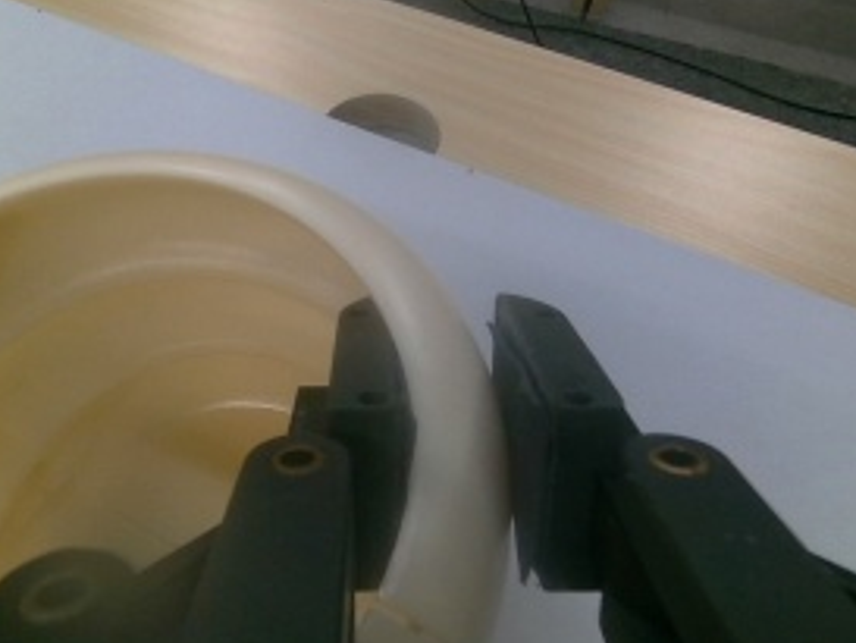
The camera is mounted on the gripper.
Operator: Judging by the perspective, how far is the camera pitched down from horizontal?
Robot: 59°.
